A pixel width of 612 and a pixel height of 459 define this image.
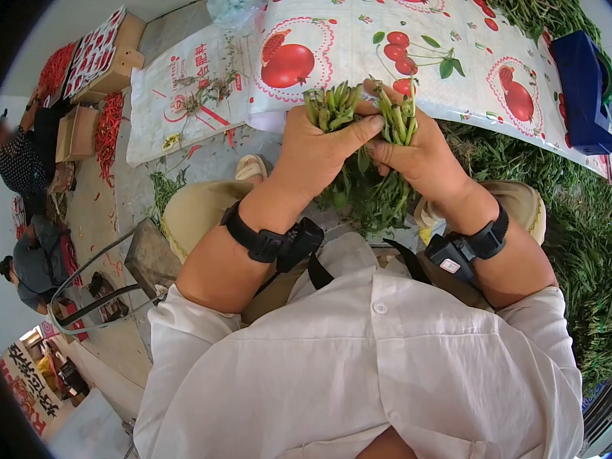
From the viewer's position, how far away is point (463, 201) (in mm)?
184

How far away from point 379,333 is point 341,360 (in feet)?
0.123

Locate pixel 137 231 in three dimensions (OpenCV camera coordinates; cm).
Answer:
(-75.6, 0.9, 84.9)

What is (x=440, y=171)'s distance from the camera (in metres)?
0.177

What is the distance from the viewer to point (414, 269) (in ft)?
1.080

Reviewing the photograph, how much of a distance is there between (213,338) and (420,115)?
29.4 cm

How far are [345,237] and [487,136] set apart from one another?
2.061 feet

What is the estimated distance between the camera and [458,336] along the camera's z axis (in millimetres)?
144

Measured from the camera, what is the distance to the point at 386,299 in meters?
0.193

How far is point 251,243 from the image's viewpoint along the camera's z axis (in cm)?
23.1

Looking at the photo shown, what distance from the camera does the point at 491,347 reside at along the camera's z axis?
12.7 cm

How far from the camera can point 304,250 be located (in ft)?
0.895

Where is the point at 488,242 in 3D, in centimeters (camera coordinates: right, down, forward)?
(18.7, 1.4, 18.7)

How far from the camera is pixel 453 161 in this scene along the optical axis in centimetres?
18.0

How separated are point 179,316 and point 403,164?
260 mm

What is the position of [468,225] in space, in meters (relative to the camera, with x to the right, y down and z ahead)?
(0.163, -0.004, 0.195)
